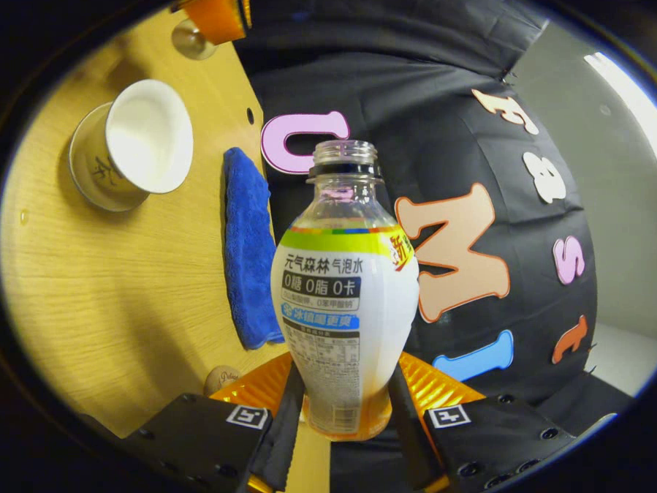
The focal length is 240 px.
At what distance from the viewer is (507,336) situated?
24.16 inches

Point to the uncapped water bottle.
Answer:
(346, 300)

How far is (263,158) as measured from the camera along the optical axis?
2.394ft

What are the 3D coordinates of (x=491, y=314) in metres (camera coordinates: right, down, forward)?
(0.554, 0.266, 0.638)

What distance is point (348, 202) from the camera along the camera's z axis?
0.09 meters

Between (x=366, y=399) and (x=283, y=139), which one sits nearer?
(x=366, y=399)

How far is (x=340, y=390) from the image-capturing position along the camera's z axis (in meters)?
0.09

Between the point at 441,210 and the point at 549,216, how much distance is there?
58.7cm

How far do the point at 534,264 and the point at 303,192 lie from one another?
92.4 centimetres

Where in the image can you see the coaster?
[221, 379]

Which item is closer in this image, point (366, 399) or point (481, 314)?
point (366, 399)

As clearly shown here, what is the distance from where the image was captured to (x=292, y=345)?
8.9cm

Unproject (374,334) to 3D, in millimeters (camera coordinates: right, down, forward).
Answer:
(16, 35, 76)

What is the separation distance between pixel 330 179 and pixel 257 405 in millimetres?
112

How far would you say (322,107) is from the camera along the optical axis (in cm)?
84.1

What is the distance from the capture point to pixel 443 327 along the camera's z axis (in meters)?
0.66

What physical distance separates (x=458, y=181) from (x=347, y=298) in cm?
85.0

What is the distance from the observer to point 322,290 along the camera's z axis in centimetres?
7.3

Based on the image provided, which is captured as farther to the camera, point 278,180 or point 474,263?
point 278,180
